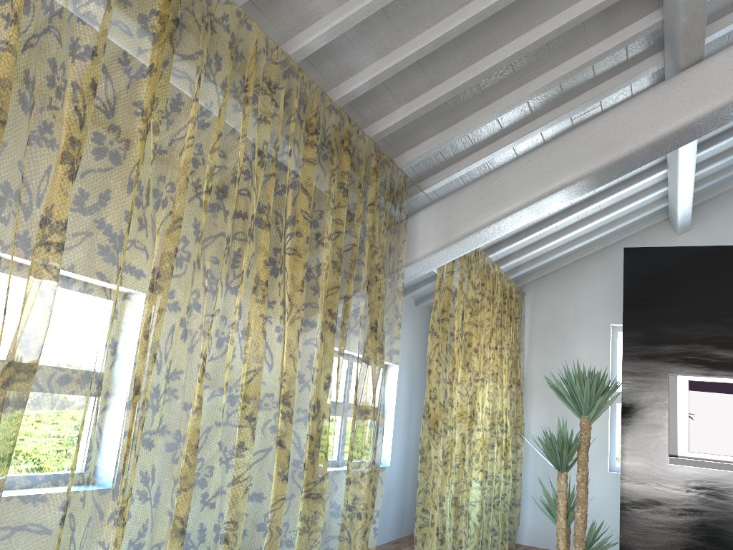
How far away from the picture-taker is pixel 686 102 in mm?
3502

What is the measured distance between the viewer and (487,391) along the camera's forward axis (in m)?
16.4

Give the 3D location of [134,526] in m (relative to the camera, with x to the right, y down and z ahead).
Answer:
(-2.10, 2.28, 5.74)

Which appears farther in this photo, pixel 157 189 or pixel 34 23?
pixel 157 189

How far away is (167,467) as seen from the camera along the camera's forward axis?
21.6ft

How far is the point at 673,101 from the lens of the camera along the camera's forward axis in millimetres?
3535

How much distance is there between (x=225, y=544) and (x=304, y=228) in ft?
18.1

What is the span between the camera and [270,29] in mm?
2713

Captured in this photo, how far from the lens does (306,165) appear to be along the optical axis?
11879 millimetres

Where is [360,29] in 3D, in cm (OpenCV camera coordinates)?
(-3, -111, 288)

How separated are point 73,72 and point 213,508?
439cm

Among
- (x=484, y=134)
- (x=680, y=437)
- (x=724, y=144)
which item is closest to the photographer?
(x=484, y=134)

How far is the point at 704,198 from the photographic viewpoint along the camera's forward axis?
20.7ft

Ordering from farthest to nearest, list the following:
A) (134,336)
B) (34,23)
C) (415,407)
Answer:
(134,336), (415,407), (34,23)

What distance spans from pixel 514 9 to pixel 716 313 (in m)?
2.86

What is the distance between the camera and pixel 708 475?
4.41m

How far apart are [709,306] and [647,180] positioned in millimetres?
1270

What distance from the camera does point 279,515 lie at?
9.20m

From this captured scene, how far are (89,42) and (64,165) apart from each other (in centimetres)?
448

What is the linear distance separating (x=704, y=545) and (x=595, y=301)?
278 cm

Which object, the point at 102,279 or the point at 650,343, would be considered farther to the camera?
the point at 102,279

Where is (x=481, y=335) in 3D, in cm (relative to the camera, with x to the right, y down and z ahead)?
(287, 151, 1586)

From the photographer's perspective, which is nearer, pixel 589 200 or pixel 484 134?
pixel 484 134
